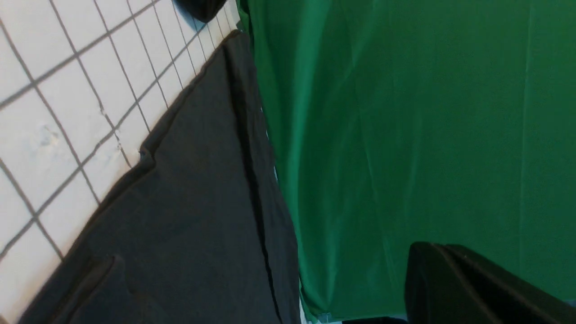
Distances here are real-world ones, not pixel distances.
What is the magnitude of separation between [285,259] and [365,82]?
32.6 cm

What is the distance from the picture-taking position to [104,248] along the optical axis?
22.3cm

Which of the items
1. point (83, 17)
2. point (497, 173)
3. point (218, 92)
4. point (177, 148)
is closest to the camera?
point (83, 17)

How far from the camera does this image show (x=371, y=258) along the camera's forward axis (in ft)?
2.852

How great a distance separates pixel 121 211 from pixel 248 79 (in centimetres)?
36.7

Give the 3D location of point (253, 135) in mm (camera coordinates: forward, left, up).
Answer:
(563, 51, 44)

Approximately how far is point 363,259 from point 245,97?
49.5 cm

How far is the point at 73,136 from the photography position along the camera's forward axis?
0.212 m

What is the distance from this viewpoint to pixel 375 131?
2.341 feet

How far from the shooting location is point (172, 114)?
0.327 m

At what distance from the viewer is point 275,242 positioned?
0.631 m

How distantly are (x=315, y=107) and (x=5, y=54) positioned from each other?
55.2 cm

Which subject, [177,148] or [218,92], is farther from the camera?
[218,92]

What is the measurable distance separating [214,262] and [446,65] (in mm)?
485

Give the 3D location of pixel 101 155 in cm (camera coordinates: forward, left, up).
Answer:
(23.2, 10.7, 0.7)

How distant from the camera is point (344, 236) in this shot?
0.840 metres

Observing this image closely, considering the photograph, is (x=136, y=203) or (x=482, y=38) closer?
(x=136, y=203)

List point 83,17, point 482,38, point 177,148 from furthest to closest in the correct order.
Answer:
1. point 482,38
2. point 177,148
3. point 83,17

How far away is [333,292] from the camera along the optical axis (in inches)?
36.49

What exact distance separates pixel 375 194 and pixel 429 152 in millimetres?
128

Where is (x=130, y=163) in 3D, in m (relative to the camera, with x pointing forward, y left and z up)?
(0.261, 0.102, 0.003)

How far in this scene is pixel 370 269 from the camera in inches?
34.85

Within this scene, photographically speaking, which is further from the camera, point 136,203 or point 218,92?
point 218,92
